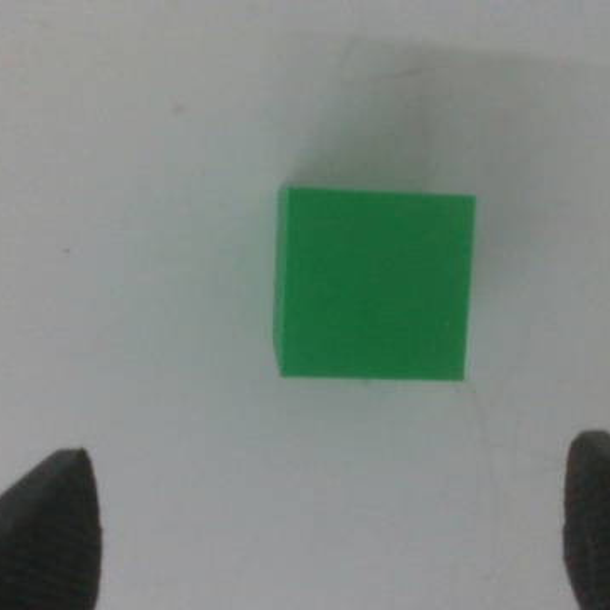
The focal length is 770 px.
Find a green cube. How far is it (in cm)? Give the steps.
Position in the image: (375, 283)
Opposite edges: (369, 378), (377, 192)
Span in the image = √((377 − 369)² + (378 − 192)²) = 186 px
Actual span ≈ 4.9 cm
Depth = focal length × actual span ÷ span in the image = 770 × 4.9 ÷ 186 = 20.3 cm
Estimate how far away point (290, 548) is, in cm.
26.3
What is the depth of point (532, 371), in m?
0.26
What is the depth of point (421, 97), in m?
0.25
